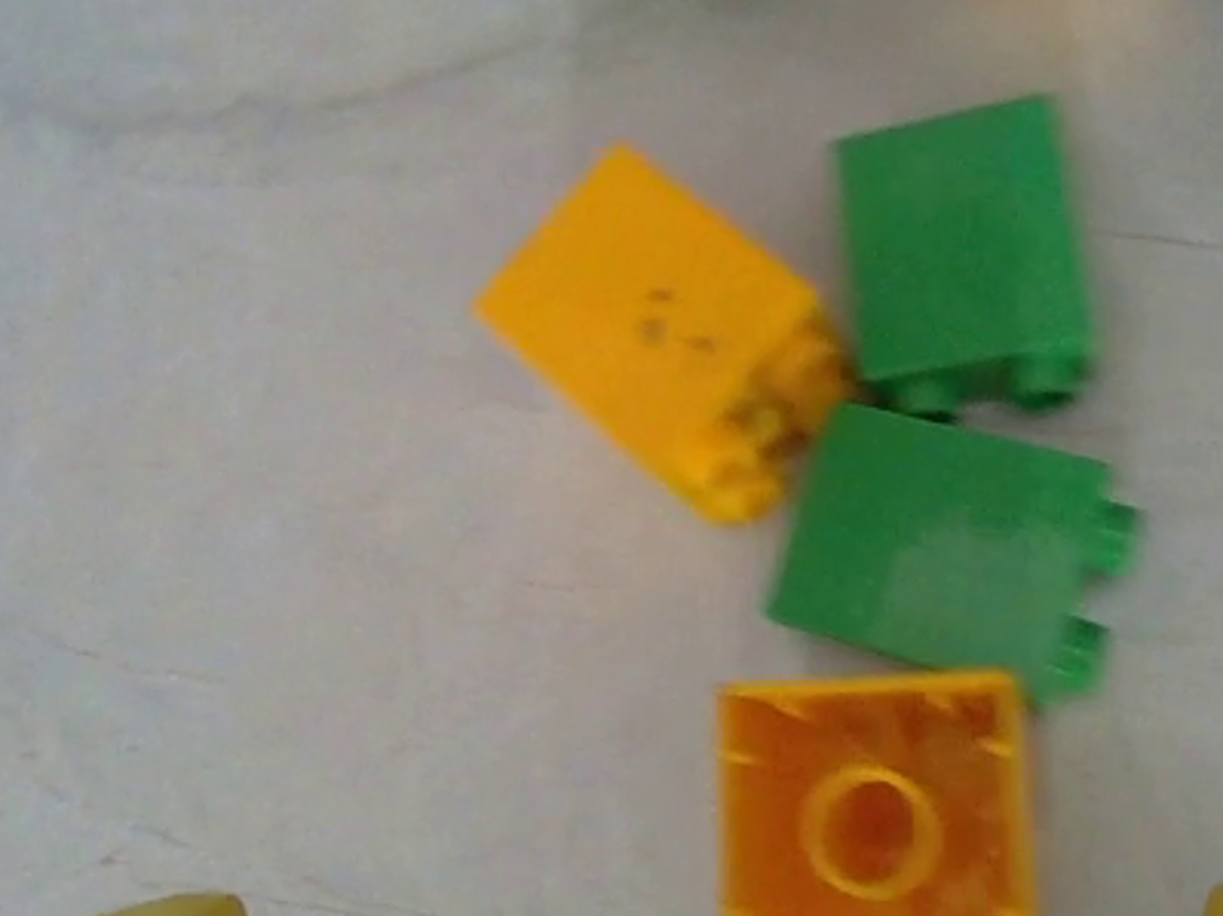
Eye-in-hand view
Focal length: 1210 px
<question>Imagine showing someone this image flipped left-to-right; which object would they see farther left, the orange brick located at [878, 831] or the yellow brick located at [657, 369]?</question>
<answer>the orange brick</answer>
<question>When the orange brick located at [878, 831] and the yellow brick located at [657, 369] are slid together sideways, which edge of the yellow brick located at [657, 369] makes contact, right or left?</question>
<answer>right</answer>
